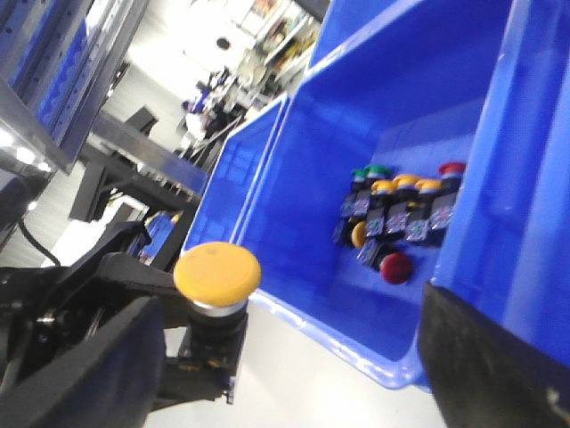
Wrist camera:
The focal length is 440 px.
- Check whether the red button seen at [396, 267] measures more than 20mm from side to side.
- yep
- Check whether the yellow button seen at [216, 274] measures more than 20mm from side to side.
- yep
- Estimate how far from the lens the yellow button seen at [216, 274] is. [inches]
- about 8in
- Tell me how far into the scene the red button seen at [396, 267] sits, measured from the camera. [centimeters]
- about 51cm
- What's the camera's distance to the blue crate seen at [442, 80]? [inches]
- about 20in
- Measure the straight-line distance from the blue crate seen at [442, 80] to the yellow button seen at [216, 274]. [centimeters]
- about 43cm
